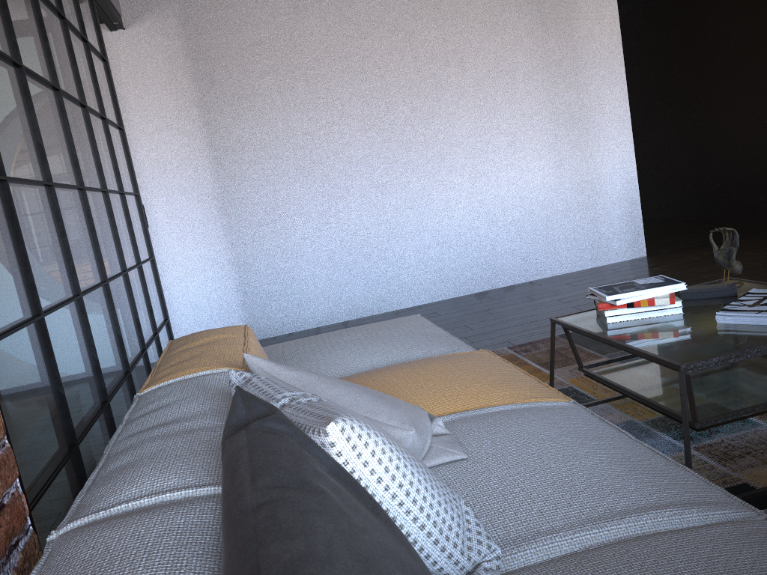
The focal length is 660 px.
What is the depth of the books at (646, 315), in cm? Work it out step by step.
Opposite edges: (603, 319), (682, 311)
Physical size ≈ 27.7 cm
Size in pixels = √((682 - 603)² + (319 - 311)²) = 79 px
Depth = focal length × physical size / size in pixels = 660 × 27.7 / 79 = 231.4 cm
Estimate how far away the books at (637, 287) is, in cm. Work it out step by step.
Opposite edges: (596, 296), (682, 281)
Physical size ≈ 30.4 cm
Size in pixels = √((682 - 596)² + (296 - 281)²) = 87 px
Depth = focal length × physical size / size in pixels = 660 × 30.4 / 87 = 230.6 cm
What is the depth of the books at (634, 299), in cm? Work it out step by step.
Opposite edges: (587, 294), (684, 289)
Physical size ≈ 33.7 cm
Size in pixels = √((684 - 587)² + (294 - 289)²) = 97 px
Depth = focal length × physical size / size in pixels = 660 × 33.7 / 97 = 229.3 cm
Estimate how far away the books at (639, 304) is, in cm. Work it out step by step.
Opposite edges: (596, 308), (679, 298)
Physical size ≈ 28.6 cm
Size in pixels = √((679 - 596)² + (308 - 298)²) = 84 px
Depth = focal length × physical size / size in pixels = 660 × 28.6 / 84 = 224.7 cm
